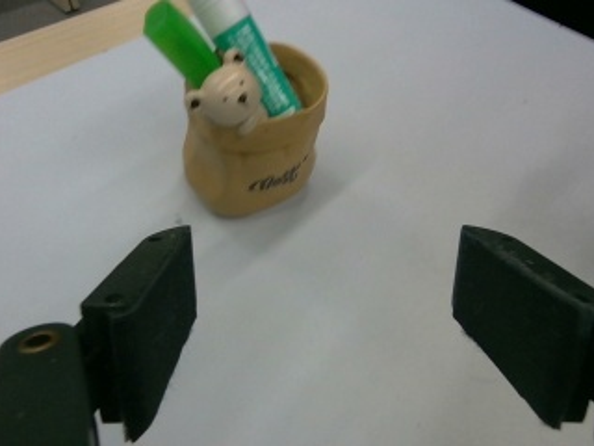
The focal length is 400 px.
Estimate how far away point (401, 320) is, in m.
0.231
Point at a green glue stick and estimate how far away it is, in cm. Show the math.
Location: (171, 32)
Edges: (166, 55), (195, 28)
Span in the image = sqrt((195 - 166)**2 + (55 - 28)**2) = 40 px
Real span ~ 1.8 cm
Depth = focal length * real span / span in the image = 400 * 1.8 / 40 = 18.0 cm
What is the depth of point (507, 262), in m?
0.081
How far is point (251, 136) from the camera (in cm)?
20.2
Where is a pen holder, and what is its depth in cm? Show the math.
Location: (247, 168)
Edges: (191, 187), (327, 86)
Span in the image = sqrt((327 - 191)**2 + (187 - 86)**2) = 169 px
Real span ~ 9.9 cm
Depth = focal length * real span / span in the image = 400 * 9.9 / 169 = 23.4 cm
